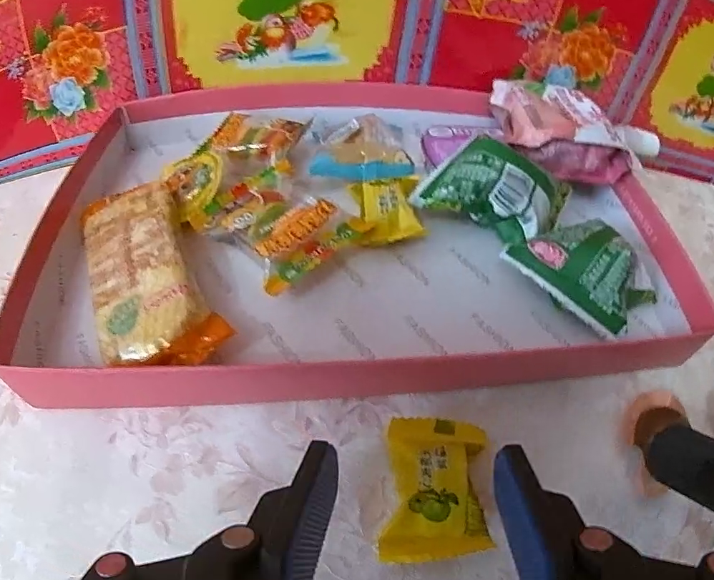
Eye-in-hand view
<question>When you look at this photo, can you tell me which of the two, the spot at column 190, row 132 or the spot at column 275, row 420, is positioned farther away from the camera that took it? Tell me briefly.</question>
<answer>The spot at column 190, row 132 is the farther one.</answer>
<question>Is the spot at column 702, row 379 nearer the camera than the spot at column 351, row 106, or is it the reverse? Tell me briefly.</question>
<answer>Going with the spot at column 702, row 379.</answer>
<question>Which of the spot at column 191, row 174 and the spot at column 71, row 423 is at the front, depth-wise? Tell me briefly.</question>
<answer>The spot at column 71, row 423, it seems.</answer>
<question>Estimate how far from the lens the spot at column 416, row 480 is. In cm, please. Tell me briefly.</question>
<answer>Estimated at 11.1 cm.</answer>
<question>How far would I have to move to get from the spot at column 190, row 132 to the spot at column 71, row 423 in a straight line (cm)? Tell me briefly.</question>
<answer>17.1 cm or so.</answer>
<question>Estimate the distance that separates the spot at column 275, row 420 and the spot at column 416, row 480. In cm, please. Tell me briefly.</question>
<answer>Straight line: 5.1 cm.</answer>
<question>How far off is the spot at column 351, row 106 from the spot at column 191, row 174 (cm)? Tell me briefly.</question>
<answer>Roughly 10.3 cm.</answer>
